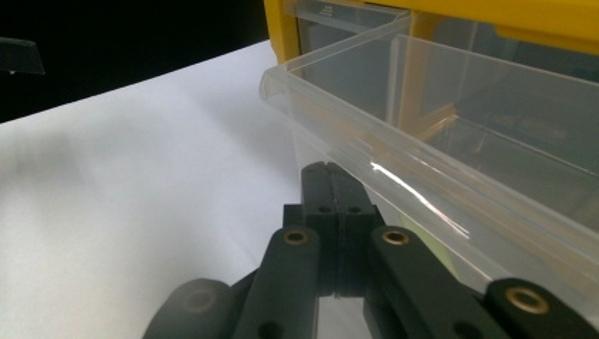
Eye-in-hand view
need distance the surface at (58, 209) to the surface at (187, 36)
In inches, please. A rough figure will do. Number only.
19
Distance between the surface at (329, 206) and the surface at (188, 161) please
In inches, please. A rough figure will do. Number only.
8
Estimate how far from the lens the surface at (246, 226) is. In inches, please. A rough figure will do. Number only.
8
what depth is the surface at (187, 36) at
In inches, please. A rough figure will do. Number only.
24
